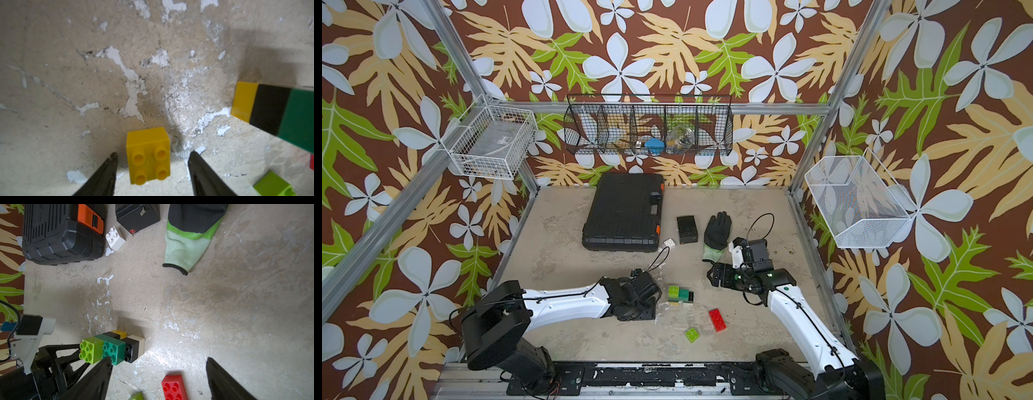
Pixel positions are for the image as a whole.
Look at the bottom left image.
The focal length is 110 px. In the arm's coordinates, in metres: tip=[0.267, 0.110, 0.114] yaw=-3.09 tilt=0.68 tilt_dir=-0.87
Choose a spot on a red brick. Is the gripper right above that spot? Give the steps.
Red brick: pixel (174, 388)
Where the gripper would land: (184, 336)
Offset right in the picture ≈ -0.014 m
Offset up in the picture ≈ -0.074 m
Picture right, in the arm's axes = (cos(yaw), sin(yaw)) = (cos(-3.09), sin(-3.09)) = (-0.999, -0.052)
Picture up, in the arm's axes = (-sin(yaw), cos(yaw)) = (0.052, -0.999)
Move = offset right × picture right + offset up × picture up = -0.014 × (-0.999, -0.052) + (-0.074) × (0.052, -0.999) = (0.010, 0.075) m
Target = tip + move = (0.267, 0.110) + (0.010, 0.075) = (0.277, 0.185) m
Distance to move = √(0.010² + 0.075²) = 0.076 m
Lined up (within 0.02 m)? 0.076 ≥ 0.02, so no
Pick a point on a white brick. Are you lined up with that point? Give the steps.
White brick: pixel (115, 237)
Where the gripper would land: (184, 336)
Offset right in the picture ≈ -0.139 m
Offset up in the picture ≈ 0.186 m
Picture right, in the arm's axes = (cos(yaw), sin(yaw)) = (cos(-3.09), sin(-3.09)) = (-0.999, -0.052)
Picture up, in the arm's axes = (-sin(yaw), cos(yaw)) = (0.052, -0.999)
Move = offset right × picture right + offset up × picture up = -0.139 × (-0.999, -0.052) + 0.186 × (0.052, -0.999) = (0.149, -0.179) m
Target = tip + move = (0.267, 0.110) + (0.149, -0.179) = (0.416, -0.069) m
Distance to move = √(0.149² + (-0.179)²) = 0.233 m
Lined up (within 0.02 m)? 0.233 ≥ 0.02, so no
